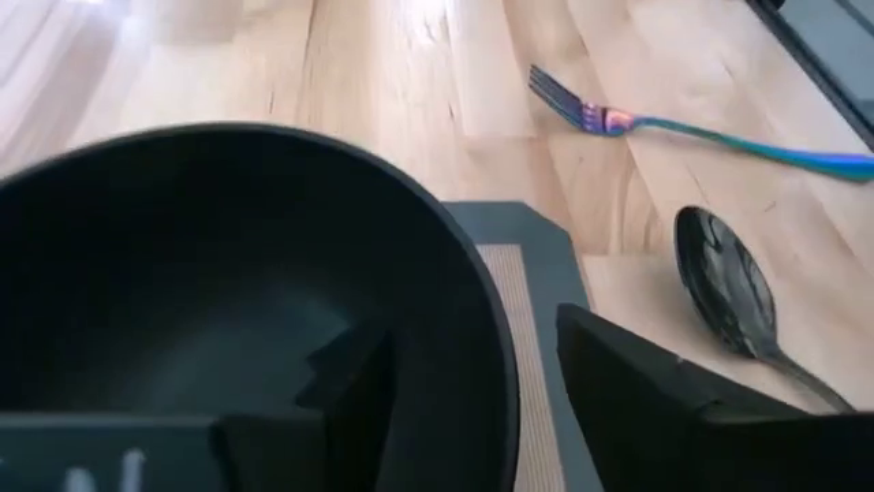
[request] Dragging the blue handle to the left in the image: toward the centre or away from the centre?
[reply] toward the centre
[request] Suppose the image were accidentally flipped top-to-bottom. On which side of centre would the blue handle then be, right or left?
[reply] right
